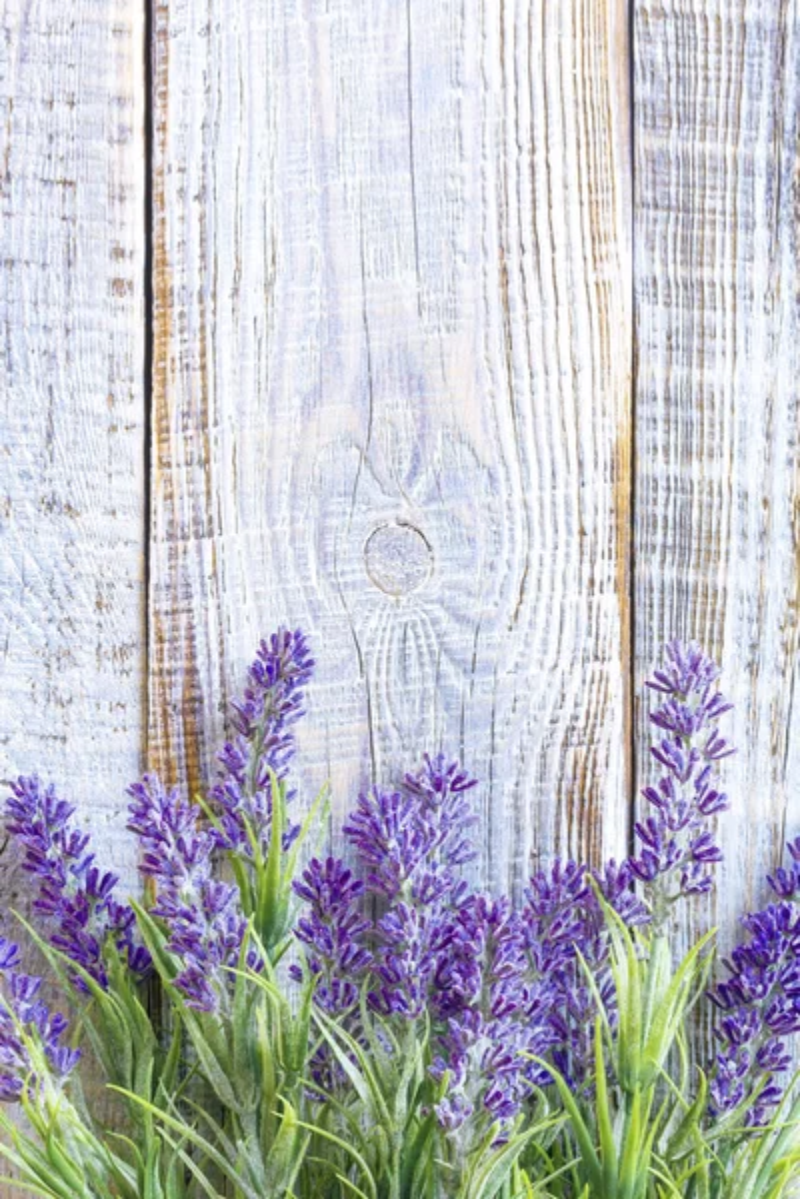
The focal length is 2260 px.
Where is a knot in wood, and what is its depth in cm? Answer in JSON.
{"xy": [399, 558], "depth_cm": 66.7}
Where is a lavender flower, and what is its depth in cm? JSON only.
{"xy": [683, 780], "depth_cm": 61.5}
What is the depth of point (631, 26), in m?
0.673
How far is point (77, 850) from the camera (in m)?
0.630
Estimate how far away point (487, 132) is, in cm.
66.5
